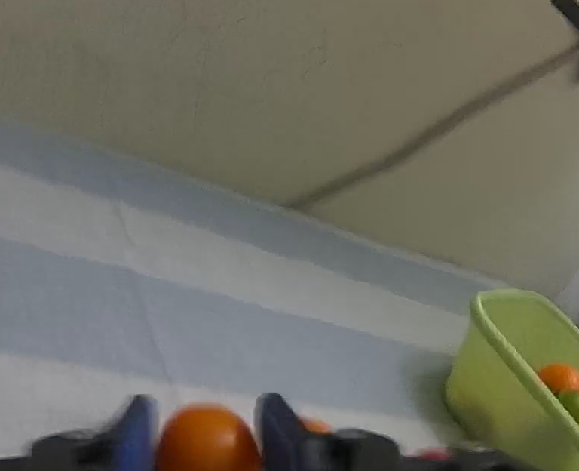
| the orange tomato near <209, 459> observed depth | 138 millimetres |
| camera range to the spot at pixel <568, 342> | 373 millimetres |
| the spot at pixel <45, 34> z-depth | 267 millimetres |
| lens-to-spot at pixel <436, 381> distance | 303 millimetres |
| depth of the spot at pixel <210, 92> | 329 millimetres |
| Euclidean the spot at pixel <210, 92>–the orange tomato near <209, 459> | 242 millimetres |
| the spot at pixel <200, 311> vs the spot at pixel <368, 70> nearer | the spot at pixel <200, 311> |
